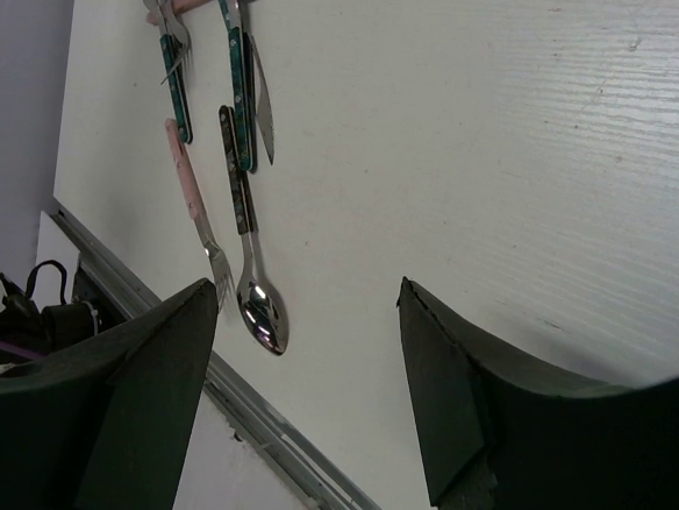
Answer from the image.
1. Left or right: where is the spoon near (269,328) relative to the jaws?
I'd say left.
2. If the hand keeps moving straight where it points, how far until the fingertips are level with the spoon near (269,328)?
8.5 centimeters or so.
